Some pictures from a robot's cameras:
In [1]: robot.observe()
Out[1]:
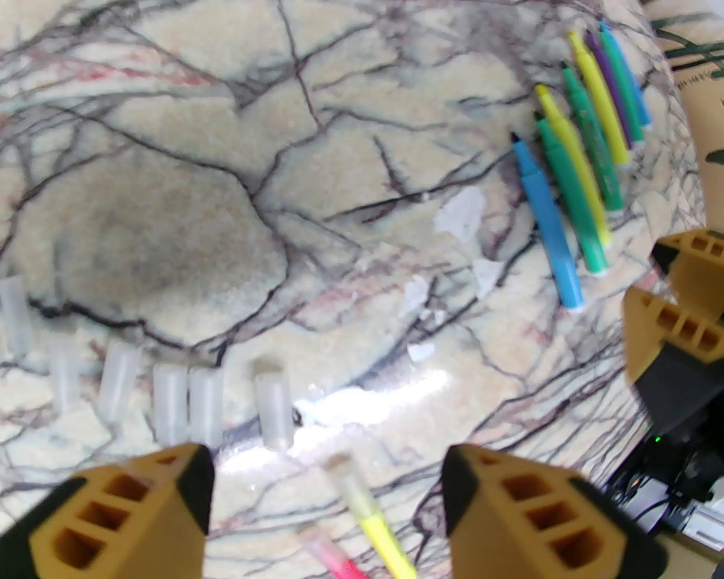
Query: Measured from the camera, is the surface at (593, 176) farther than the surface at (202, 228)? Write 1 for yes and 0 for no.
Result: 1
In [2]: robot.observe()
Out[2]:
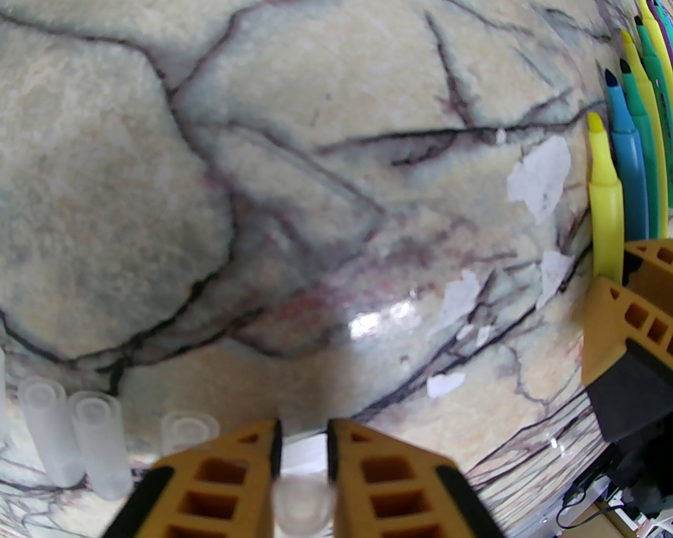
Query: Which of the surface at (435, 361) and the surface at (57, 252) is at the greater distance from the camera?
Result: The surface at (435, 361), by depth.
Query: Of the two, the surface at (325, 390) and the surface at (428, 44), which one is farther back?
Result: The surface at (325, 390).
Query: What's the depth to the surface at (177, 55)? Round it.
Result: It's about 0.06 m away.
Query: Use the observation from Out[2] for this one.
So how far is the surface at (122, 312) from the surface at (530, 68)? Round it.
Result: It comes to 0.13 m.
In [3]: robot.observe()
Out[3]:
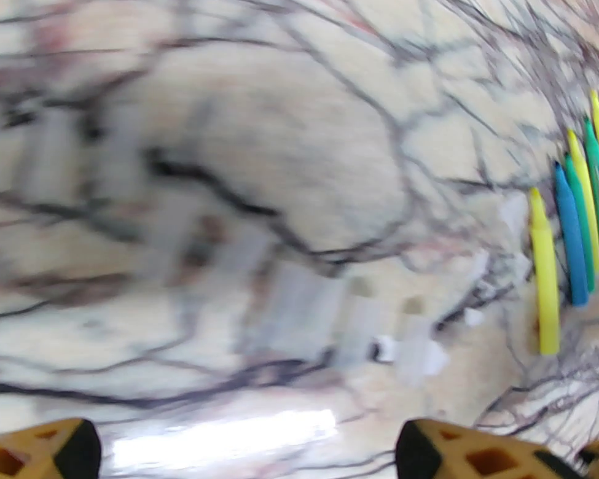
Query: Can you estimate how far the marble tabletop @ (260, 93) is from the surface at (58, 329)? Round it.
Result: About 0.13 m, straight-line.
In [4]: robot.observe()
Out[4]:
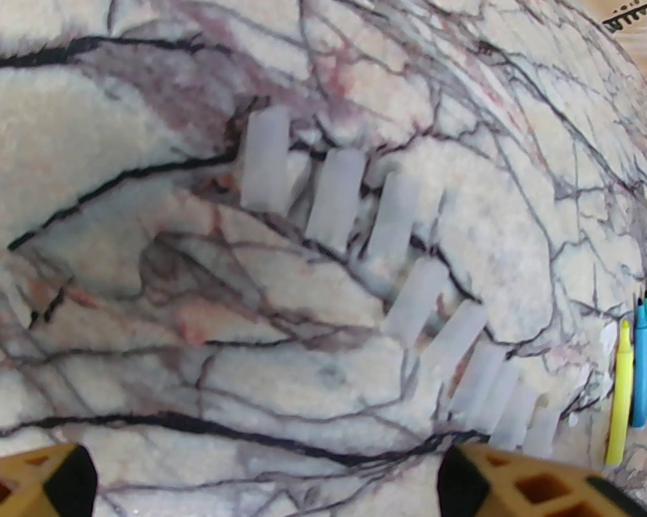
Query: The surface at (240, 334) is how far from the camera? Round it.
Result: About 0.15 m.
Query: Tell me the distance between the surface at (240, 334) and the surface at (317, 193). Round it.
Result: Roughly 0.06 m.
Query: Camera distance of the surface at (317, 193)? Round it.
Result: Roughly 0.17 m from the viewpoint.
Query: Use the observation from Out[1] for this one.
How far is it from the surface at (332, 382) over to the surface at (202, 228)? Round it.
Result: Just about 0.09 m.
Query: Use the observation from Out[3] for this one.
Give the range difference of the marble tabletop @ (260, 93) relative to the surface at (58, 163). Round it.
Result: Depth difference is 0.03 m.
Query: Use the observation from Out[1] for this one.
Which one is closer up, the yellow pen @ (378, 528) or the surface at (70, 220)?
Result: The surface at (70, 220) is closer to the camera.
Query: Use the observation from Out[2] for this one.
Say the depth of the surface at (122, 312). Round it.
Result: Maybe 0.07 m.
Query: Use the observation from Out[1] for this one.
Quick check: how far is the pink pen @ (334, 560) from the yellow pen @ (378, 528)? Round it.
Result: It comes to 0.03 m.
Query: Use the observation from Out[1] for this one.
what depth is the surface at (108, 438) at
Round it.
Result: Roughly 0.15 m from the viewpoint.
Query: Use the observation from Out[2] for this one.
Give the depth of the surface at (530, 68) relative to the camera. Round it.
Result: 0.08 m or so.
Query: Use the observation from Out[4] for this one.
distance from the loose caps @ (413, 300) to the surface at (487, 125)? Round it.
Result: Estimated: 0.11 m.
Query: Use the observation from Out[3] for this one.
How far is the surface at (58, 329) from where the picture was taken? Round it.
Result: 0.14 m, roughly.
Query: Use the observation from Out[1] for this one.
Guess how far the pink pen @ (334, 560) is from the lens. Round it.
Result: The pink pen @ (334, 560) sits about 0.18 m away.
